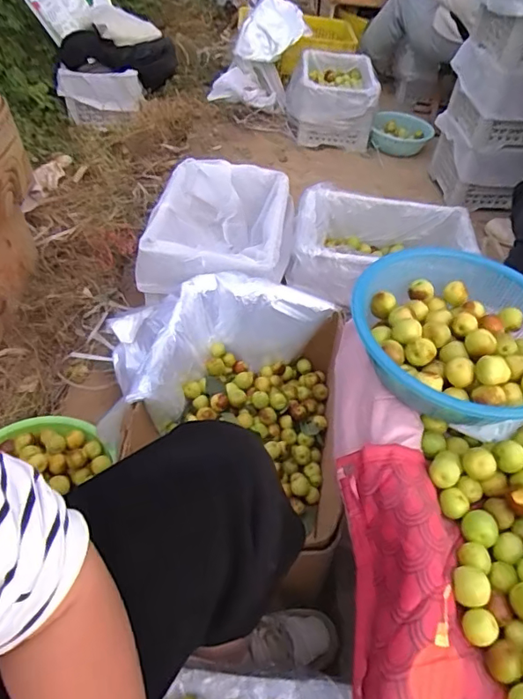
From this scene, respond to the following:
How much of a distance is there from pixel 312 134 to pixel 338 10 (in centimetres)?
83.4

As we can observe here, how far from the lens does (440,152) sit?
185.9 centimetres

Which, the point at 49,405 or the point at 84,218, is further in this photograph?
the point at 84,218

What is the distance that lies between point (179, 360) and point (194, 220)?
59.5 centimetres

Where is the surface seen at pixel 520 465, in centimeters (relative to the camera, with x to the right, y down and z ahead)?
(28.8, 12.8, 57.2)

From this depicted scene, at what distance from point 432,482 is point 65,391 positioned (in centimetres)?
83.5

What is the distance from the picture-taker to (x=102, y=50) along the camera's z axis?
2180 millimetres

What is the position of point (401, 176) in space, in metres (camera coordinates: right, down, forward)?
(0.547, -0.677, 1.972)

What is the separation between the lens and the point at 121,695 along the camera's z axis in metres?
0.374

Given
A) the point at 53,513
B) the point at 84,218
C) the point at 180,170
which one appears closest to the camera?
the point at 53,513

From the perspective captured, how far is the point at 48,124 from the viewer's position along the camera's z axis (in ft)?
7.155

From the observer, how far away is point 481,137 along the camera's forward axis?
5.275 feet

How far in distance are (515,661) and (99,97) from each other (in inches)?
97.69

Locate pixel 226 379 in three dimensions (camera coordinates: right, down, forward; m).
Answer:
(-0.074, 0.061, 1.109)

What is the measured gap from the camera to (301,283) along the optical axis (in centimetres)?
120.7

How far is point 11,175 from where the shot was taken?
1.161 metres

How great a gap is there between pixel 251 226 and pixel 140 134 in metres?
0.850

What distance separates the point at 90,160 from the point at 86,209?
31.2 cm

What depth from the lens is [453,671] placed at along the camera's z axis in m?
0.455

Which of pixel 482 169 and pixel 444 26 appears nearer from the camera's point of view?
pixel 482 169

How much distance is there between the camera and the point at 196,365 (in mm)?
1077

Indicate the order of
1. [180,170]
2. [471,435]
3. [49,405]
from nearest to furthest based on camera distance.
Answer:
1. [471,435]
2. [49,405]
3. [180,170]
